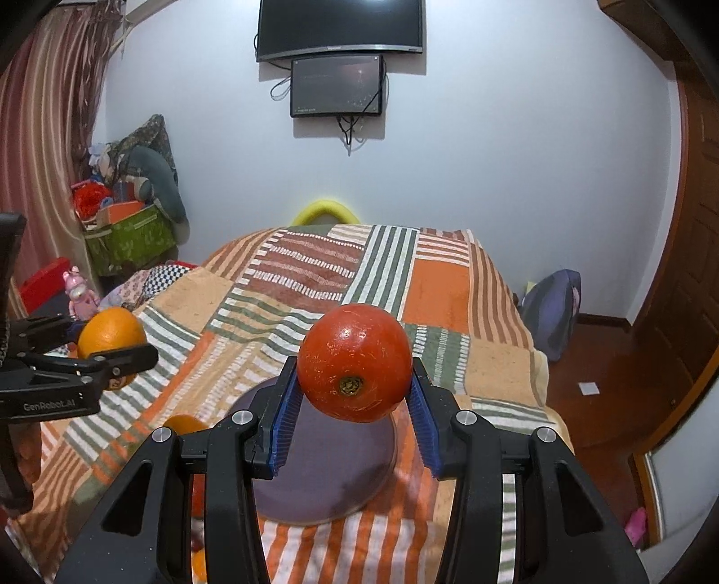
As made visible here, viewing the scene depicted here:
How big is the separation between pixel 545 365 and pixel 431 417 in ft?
1.57

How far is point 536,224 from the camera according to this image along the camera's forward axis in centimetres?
111.4

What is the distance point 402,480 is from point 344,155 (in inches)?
47.64

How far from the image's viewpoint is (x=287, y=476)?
23.0 cm

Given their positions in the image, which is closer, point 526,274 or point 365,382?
point 365,382

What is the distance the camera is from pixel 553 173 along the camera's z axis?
3.150ft

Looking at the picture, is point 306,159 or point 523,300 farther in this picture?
point 523,300

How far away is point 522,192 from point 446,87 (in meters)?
0.59

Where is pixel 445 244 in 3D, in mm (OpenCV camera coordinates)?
(208, -119, 587)

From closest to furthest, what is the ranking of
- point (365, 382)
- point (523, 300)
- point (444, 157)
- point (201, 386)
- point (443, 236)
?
point (365, 382), point (201, 386), point (443, 236), point (444, 157), point (523, 300)

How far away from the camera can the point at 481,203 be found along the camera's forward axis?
1.13m

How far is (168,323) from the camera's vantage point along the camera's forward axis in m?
0.39

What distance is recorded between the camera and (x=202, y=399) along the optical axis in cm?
29.9

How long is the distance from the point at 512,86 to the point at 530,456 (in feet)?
4.54

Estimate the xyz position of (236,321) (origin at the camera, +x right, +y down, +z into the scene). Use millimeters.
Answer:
(-189, 39, 428)

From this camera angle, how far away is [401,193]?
1.18 m

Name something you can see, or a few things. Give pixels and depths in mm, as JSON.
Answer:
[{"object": "purple plate", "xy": [324, 476], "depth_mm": 231}, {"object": "red fruit", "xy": [355, 362], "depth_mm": 91}]

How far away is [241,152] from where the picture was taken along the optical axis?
1165mm
